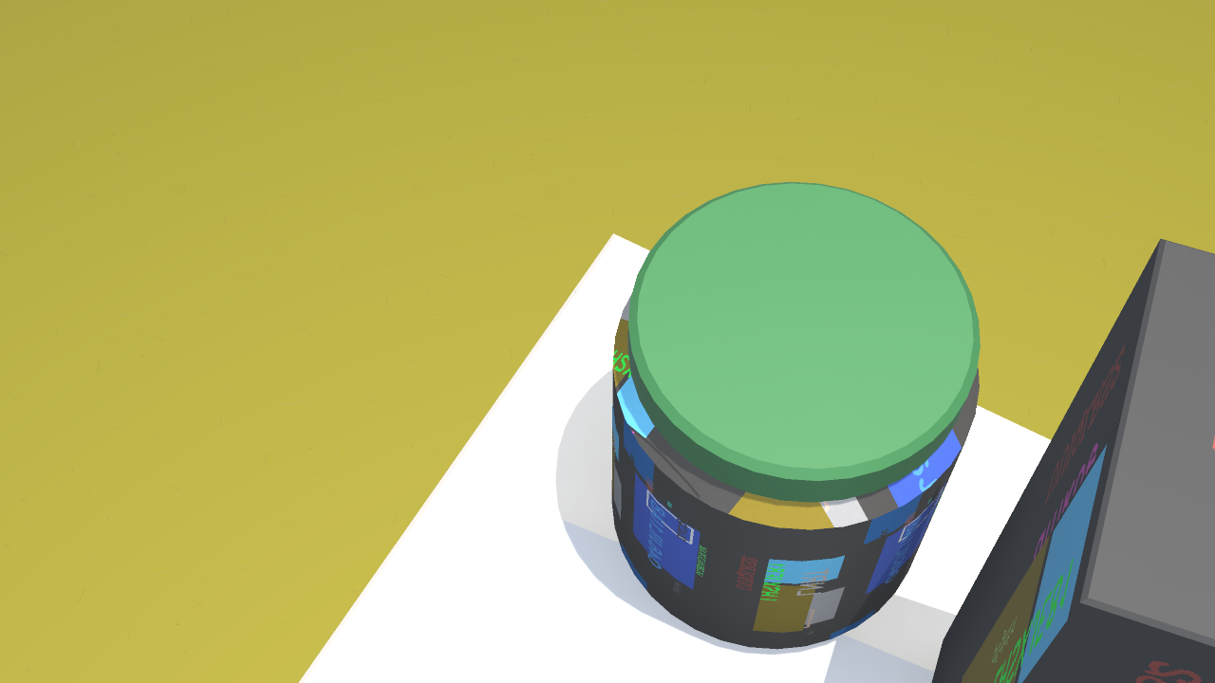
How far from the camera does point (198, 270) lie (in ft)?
4.423

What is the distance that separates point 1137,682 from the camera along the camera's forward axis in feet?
0.779

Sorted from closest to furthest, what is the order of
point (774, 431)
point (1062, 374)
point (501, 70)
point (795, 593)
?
point (774, 431) < point (795, 593) < point (1062, 374) < point (501, 70)

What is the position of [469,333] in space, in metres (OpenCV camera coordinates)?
(-0.119, -0.007, 1.315)

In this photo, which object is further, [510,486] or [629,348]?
[510,486]

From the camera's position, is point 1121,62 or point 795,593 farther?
point 1121,62

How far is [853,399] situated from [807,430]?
1.3 centimetres

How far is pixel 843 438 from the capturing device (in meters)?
0.336

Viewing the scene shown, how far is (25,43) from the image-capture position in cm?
148.5

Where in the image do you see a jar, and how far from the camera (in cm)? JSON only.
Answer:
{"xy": [788, 410], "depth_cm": 34.0}

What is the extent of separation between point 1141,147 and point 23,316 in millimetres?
1019

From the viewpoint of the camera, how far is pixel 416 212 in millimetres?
1381

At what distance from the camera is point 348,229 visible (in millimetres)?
1371

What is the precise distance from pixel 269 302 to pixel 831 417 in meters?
1.052

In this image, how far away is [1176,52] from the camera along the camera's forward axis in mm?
1479

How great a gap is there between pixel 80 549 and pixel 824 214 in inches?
38.80

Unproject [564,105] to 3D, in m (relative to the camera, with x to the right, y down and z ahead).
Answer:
(-0.041, -0.223, 1.445)

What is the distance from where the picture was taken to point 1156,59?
1475 millimetres
